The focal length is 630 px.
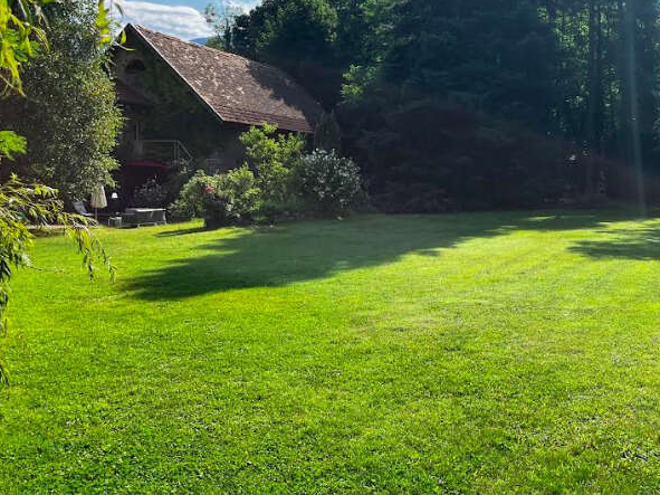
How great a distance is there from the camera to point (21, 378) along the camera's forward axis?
16.7 ft

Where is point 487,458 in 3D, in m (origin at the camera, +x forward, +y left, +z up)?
(3.55, -0.90, -1.21)

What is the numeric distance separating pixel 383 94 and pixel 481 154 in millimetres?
4742

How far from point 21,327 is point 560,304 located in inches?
222

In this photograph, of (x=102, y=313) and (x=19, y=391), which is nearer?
(x=19, y=391)

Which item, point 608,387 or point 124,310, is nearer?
point 608,387

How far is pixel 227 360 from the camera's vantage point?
5.41 m

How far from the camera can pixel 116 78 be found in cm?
2548

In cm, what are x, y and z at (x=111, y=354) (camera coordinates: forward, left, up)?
(562, 186, -92)

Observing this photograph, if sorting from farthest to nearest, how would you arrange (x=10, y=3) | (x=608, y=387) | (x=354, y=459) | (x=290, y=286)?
(x=290, y=286), (x=608, y=387), (x=354, y=459), (x=10, y=3)

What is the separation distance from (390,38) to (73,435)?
2666cm

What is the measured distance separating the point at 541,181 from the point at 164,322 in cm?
2280

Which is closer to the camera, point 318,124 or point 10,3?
point 10,3

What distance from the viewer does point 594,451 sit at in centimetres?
353

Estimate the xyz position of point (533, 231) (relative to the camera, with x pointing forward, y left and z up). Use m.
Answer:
(16.13, -5.32, 0.41)

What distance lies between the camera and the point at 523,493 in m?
3.19

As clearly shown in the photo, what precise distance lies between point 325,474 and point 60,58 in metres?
15.7

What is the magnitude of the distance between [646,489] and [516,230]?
1397 cm

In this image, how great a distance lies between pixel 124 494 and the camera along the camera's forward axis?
3.42 m

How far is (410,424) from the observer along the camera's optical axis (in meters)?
4.02

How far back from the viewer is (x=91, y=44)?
17241 millimetres

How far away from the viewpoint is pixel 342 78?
33934mm

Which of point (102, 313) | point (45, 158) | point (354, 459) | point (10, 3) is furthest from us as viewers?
point (45, 158)
